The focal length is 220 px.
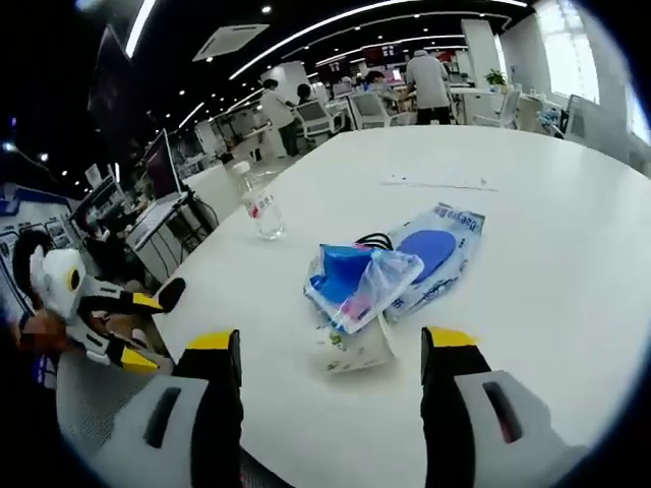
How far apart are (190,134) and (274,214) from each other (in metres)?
5.926

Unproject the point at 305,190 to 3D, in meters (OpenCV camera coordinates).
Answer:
(-0.067, -0.141, 0.602)

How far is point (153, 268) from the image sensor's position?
129.2cm

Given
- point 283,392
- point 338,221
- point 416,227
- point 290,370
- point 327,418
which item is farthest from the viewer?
point 338,221

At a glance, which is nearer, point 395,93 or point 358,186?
point 358,186

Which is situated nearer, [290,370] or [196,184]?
[290,370]

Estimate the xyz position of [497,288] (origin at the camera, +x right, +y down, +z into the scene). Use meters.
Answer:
(0.214, 0.061, 0.207)

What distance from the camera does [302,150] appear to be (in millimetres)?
3490

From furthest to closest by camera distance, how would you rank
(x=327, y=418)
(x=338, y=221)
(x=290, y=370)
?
(x=338, y=221) > (x=290, y=370) > (x=327, y=418)

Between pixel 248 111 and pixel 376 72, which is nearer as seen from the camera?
pixel 376 72

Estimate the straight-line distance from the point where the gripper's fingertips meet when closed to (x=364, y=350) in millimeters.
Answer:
62

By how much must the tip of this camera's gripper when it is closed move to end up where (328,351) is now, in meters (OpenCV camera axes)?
(-0.012, 0.047, 0.052)

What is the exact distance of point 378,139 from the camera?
79.1cm

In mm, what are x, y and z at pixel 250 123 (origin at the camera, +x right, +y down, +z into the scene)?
(-1957, -2916, 4571)

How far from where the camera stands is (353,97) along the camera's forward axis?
208.6 cm

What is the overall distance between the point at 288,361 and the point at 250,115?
224.95 inches

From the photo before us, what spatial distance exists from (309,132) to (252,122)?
9.107 ft

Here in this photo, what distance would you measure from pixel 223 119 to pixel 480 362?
609.3 centimetres

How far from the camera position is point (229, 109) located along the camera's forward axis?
4.499 metres

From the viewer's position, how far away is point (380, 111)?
1983 millimetres

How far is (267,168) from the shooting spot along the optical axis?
3.736m

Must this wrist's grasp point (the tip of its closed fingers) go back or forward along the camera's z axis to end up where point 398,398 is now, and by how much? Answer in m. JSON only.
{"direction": "forward", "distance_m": 0.036}

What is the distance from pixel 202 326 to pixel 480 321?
423 millimetres

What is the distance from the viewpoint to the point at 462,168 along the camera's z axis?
44.6cm

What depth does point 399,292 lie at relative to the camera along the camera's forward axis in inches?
6.91

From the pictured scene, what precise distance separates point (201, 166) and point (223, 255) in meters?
5.399

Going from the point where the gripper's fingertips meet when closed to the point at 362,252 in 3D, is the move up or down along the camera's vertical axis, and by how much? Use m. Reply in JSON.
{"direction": "up", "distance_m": 0.044}
